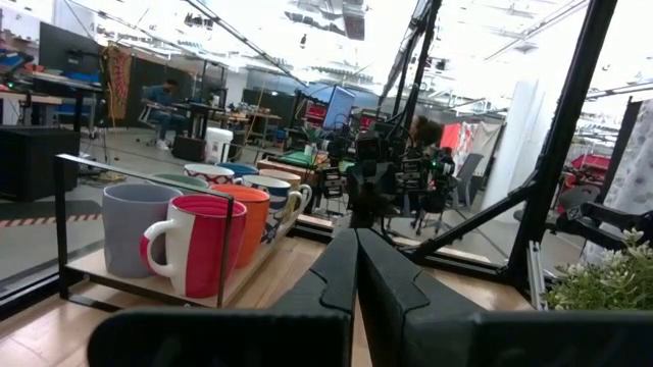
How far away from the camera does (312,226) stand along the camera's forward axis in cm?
82.4

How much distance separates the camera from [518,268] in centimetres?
74.7

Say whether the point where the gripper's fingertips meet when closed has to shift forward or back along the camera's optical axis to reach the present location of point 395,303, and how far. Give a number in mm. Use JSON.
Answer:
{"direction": "back", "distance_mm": 45}

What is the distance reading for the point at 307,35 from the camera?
4693mm

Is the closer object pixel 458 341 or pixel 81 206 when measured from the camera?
pixel 458 341

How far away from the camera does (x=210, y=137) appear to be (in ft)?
14.570

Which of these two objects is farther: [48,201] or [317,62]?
[317,62]

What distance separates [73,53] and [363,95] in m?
3.631

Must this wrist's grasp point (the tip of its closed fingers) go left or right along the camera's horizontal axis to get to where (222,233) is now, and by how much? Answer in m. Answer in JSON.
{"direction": "left", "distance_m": 0.127}

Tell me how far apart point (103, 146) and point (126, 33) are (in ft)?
5.672

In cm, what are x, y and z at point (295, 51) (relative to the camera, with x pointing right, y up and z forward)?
(-49.1, 196.8, 479.4)

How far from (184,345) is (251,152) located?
4737 millimetres

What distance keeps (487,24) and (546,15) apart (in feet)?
2.194

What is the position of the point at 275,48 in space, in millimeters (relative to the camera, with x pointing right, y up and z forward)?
(-779, 2029, 4830)

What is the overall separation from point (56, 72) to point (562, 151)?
189.42 inches

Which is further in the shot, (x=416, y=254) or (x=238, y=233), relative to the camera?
(x=416, y=254)

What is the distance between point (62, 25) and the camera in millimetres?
3956

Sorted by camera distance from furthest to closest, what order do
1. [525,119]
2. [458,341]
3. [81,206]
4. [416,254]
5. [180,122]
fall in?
1. [180,122]
2. [525,119]
3. [81,206]
4. [416,254]
5. [458,341]

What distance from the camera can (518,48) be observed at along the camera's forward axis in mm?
4274

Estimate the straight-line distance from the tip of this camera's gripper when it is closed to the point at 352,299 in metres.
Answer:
0.048

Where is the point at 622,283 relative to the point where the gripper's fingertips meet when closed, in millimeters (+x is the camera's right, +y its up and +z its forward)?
(209, -54, 134)

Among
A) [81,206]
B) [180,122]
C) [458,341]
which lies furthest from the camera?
[180,122]

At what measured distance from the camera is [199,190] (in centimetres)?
42.4

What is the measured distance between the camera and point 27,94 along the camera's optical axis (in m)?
3.038

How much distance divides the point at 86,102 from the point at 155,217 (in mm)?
4643

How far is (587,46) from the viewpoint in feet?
2.149

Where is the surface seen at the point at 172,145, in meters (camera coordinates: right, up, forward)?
(-2.184, 0.579, 4.601)
